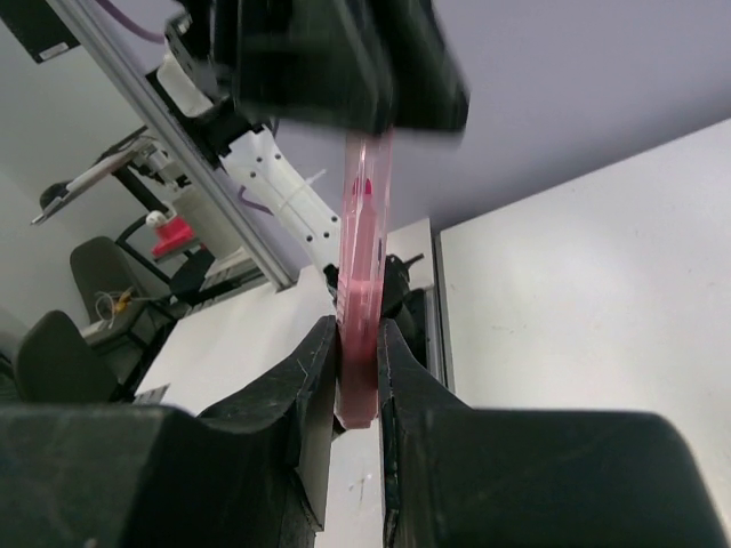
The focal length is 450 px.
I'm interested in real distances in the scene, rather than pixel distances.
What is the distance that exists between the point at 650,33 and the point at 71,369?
2093mm

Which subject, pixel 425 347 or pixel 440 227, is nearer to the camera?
pixel 425 347

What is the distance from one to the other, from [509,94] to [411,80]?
24.13 inches

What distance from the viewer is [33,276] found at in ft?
8.417

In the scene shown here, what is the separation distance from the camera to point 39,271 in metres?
2.592

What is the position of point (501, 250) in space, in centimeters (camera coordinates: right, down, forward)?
(17.8, -2.8, 63.3)

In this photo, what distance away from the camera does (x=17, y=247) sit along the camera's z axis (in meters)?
2.511

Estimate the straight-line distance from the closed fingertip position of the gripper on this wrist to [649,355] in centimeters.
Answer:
37.0

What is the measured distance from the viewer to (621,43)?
0.616 m

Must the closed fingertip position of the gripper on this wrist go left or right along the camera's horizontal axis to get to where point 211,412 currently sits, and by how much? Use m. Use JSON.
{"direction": "left", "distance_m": 0.021}

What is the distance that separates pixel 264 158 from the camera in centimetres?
50.7

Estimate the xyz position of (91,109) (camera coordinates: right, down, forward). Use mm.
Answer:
(-1449, -826, 2265)

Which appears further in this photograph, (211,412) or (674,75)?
(674,75)

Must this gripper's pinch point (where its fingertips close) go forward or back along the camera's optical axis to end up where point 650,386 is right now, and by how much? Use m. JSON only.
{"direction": "forward", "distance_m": 0.237}

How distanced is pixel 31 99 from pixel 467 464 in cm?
297.4

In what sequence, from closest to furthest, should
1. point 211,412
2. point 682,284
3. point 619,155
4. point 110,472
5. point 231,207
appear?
1. point 110,472
2. point 211,412
3. point 682,284
4. point 619,155
5. point 231,207

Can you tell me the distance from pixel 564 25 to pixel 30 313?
119.13 inches

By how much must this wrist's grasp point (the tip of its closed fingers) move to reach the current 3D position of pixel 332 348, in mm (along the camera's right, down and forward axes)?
(-5, 2, -31)

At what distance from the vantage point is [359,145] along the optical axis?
0.121 m

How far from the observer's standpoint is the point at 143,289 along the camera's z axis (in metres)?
2.770

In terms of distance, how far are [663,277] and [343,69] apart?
1.542 feet

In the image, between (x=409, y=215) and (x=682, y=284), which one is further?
(x=409, y=215)

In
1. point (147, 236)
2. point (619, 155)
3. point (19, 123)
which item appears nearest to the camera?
point (619, 155)

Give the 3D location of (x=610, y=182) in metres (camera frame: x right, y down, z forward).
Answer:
(0.334, -0.126, 0.633)

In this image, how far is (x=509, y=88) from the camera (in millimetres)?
660

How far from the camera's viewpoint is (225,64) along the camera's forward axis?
0.167m

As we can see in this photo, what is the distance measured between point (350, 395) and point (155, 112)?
0.691 metres
